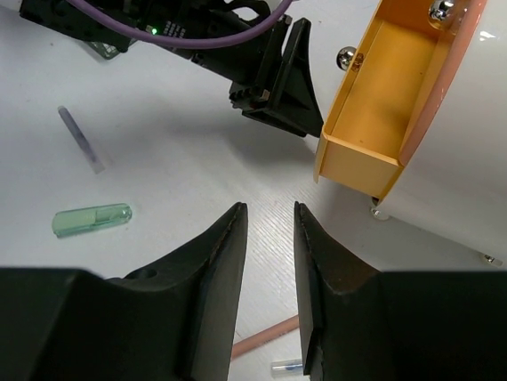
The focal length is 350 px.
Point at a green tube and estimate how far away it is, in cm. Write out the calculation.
Location: (69, 222)
Opposite edges: (51, 226), (131, 213)
Size in pixels = √((131 - 51)² + (226 - 213)²) = 81 px
Real size ≈ 8.8 cm
Distance = focal length · real size / size in pixels = 350 · 8.8 / 81 = 38.0 cm
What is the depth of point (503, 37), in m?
0.189
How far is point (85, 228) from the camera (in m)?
0.392
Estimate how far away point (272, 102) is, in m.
0.332
